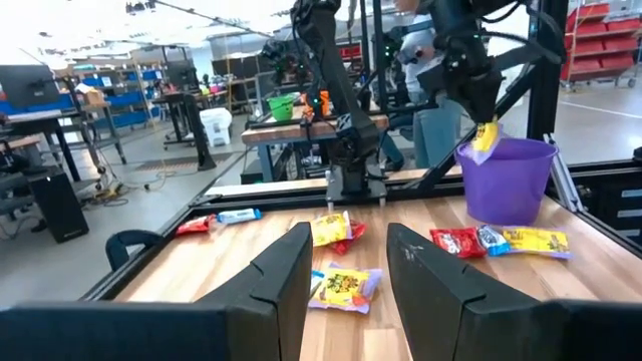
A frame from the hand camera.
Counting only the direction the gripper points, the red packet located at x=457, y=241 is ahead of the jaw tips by 33.3 cm.
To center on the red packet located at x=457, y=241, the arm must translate right.
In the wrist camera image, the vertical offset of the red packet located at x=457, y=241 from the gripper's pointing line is 19.3 cm down.
